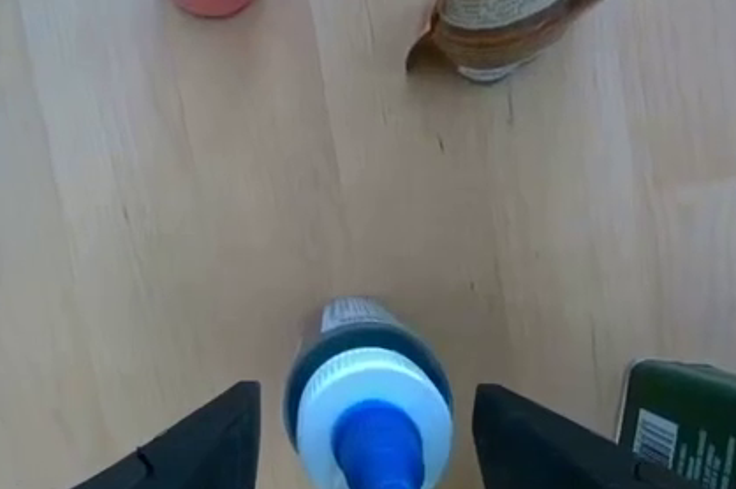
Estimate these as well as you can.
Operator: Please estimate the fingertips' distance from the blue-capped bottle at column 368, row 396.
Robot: 1.4 centimeters
